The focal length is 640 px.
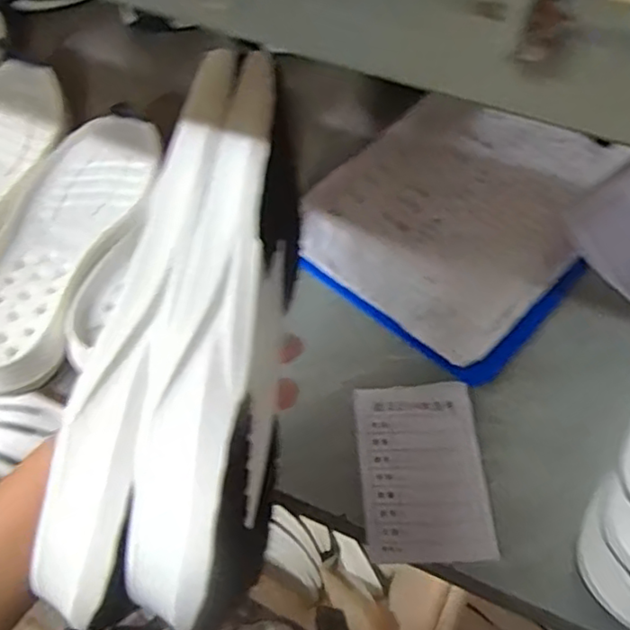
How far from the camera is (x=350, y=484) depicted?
1.501 ft

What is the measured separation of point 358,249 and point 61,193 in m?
0.268

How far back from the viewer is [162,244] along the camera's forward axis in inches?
11.22

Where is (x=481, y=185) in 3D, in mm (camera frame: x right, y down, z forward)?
(145, -112, 584)

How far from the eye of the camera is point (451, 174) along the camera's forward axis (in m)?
0.589

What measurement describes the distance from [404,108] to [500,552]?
1.364 feet

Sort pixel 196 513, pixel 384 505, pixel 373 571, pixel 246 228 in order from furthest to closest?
pixel 373 571 > pixel 384 505 > pixel 246 228 > pixel 196 513

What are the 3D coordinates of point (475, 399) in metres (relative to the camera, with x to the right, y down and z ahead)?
(0.119, 0.064, 0.484)

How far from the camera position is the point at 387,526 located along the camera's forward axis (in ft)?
1.417

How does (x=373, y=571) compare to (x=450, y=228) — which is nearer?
(x=450, y=228)

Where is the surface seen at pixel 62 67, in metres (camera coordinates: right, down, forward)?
(-0.275, -0.268, 0.702)

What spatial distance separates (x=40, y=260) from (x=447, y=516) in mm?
374

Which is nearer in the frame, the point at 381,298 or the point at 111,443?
the point at 111,443

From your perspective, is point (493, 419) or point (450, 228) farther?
point (450, 228)

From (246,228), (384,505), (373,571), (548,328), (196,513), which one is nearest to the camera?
(196,513)

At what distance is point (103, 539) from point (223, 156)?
16.8 centimetres

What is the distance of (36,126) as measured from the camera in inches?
24.83

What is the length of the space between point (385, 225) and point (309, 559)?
74.2cm

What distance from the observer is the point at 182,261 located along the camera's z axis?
0.278 m

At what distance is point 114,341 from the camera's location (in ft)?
0.904

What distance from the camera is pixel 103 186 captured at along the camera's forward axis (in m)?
0.577

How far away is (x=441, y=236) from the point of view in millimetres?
561

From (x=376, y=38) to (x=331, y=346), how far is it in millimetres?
376
